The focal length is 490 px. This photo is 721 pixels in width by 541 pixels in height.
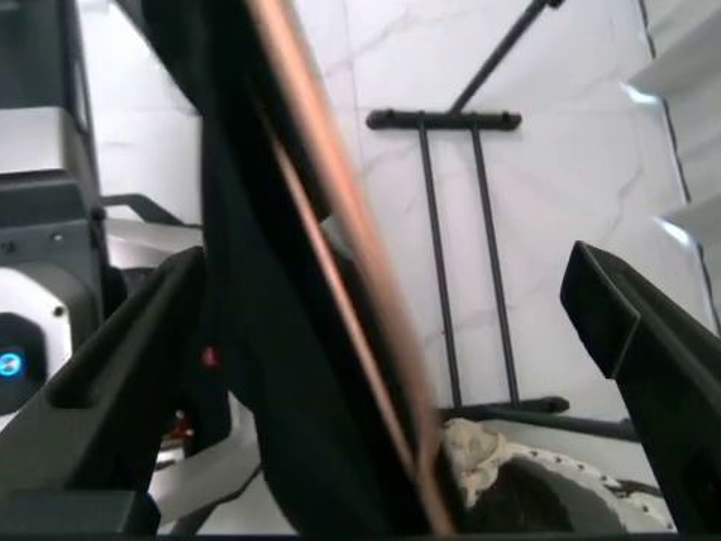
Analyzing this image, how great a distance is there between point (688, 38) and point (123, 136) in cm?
136.5

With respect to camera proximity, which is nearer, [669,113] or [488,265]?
[488,265]

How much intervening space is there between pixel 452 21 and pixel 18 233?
1.248 meters

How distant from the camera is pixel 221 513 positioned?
95.6 centimetres

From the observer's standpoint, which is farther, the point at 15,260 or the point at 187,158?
the point at 187,158

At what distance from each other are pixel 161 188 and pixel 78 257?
0.730m

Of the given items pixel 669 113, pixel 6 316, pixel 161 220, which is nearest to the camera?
pixel 6 316

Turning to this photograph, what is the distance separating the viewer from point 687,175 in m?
1.333

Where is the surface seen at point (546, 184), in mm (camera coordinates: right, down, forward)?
(479, -224, 1271)

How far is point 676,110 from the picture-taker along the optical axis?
1.354 m

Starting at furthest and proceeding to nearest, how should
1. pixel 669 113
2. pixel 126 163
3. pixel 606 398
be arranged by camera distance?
pixel 669 113 → pixel 606 398 → pixel 126 163

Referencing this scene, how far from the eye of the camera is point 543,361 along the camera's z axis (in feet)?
3.858

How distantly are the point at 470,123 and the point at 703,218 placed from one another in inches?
25.05

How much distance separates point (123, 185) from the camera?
1.029 meters

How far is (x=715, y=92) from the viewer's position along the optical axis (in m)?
1.240

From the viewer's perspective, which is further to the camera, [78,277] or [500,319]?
[500,319]

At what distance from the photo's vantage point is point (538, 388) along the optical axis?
116.0cm

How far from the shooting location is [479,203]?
122.2cm

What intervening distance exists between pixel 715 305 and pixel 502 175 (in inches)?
26.26

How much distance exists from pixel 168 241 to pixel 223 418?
30.6cm

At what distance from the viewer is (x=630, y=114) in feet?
4.478

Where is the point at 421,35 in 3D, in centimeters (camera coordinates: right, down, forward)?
(15.9, -61.8, 128.0)

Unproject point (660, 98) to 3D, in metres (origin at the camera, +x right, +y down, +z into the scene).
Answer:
(0.840, -0.483, 1.374)
